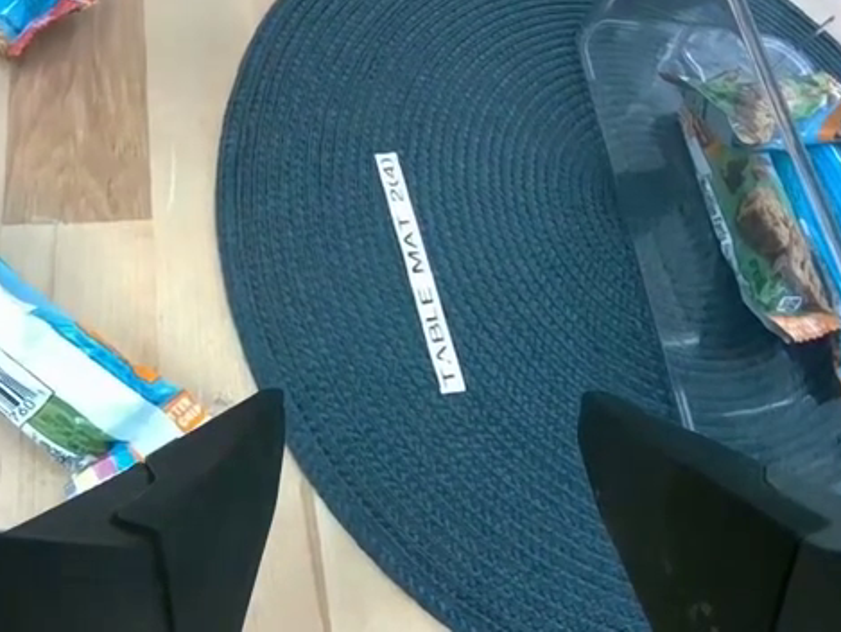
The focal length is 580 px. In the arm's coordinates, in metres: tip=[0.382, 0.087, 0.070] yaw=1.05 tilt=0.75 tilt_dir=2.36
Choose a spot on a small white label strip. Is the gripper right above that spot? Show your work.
Small white label strip: pixel (425, 297)
Spot straight below the gripper: (353, 457)
Offset right in the picture ≈ 0.025 m
Offset up in the picture ≈ 0.056 m
Picture right, in the arm's axes = (cos(yaw), sin(yaw)) = (cos(1.05), sin(1.05)) = (0.498, 0.867)
Picture up, in the arm's axes = (-sin(yaw), cos(yaw)) = (-0.867, 0.498)
Move = offset right × picture right + offset up × picture up = 0.025 × (0.498, 0.867) + 0.056 × (-0.867, 0.498) = (-0.036, 0.050) m
Target = tip + move = (0.382, 0.087) + (-0.036, 0.050) = (0.346, 0.137) m
Distance to move = √((-0.036)² + 0.050²) = 0.062 m
Lined up (within 0.02 m)? 0.062 ≥ 0.02, so no
